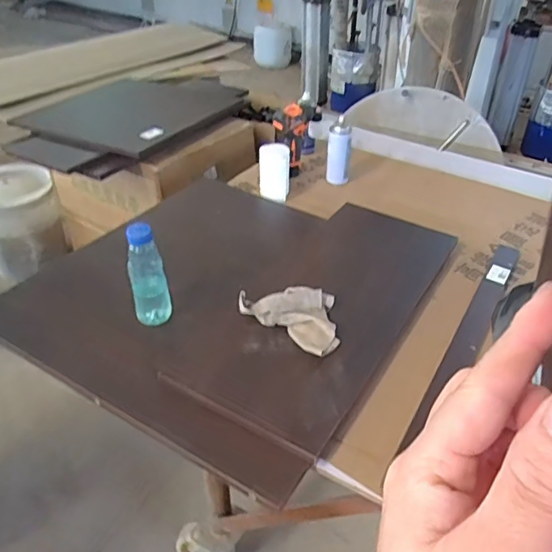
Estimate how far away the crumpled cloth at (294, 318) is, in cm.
95.4
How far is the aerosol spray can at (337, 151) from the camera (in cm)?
147.5
